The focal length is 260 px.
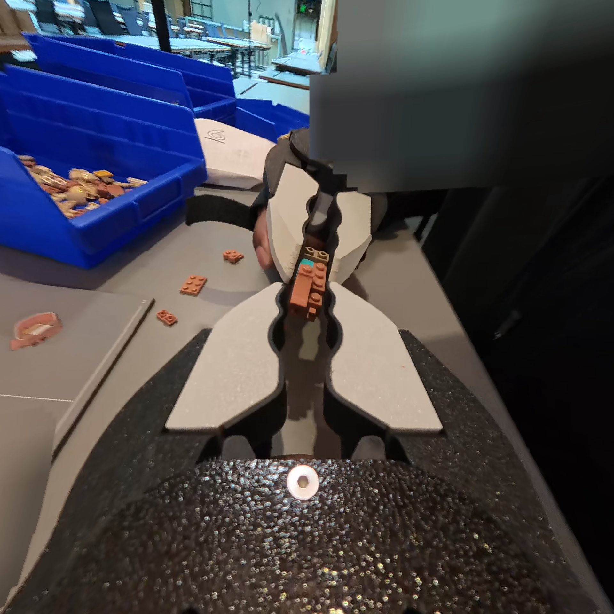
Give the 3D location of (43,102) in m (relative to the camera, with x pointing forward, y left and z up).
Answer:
(0.332, 0.339, 0.263)

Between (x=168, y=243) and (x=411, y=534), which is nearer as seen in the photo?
(x=411, y=534)

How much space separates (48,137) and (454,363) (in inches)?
22.91

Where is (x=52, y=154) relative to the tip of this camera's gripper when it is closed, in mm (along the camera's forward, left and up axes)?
(230, 367, 209)

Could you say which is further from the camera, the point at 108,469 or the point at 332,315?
the point at 332,315

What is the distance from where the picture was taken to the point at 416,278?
31.3cm

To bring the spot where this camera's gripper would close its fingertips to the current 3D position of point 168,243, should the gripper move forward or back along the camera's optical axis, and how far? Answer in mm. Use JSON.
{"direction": "forward", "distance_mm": 145}

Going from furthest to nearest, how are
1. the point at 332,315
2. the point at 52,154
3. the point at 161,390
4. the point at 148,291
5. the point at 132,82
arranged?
the point at 132,82
the point at 52,154
the point at 148,291
the point at 332,315
the point at 161,390

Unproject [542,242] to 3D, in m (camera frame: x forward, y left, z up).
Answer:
(0.201, -0.184, 0.050)

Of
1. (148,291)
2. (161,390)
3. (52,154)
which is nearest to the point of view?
(161,390)

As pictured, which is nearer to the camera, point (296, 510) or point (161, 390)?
point (296, 510)

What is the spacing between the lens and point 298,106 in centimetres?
145.1

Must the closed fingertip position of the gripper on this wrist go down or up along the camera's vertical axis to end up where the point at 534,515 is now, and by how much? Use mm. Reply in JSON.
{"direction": "down", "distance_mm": 50}

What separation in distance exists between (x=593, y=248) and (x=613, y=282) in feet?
0.089

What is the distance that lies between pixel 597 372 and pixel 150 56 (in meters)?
0.899

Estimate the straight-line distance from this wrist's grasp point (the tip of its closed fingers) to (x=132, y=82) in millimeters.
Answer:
569

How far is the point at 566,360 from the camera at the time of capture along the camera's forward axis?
175mm

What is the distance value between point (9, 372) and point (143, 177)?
12.11 inches

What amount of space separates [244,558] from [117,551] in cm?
2.0

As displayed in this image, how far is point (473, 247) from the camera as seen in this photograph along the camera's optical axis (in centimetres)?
26.8

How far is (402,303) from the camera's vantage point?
0.906 feet

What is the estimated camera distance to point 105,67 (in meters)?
0.438

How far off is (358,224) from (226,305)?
137 mm

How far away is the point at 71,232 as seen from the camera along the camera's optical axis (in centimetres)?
20.1

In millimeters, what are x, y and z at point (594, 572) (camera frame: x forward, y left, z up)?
(151, -169, -156)

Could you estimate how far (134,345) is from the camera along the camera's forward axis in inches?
7.63

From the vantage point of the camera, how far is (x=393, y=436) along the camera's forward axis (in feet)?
0.201
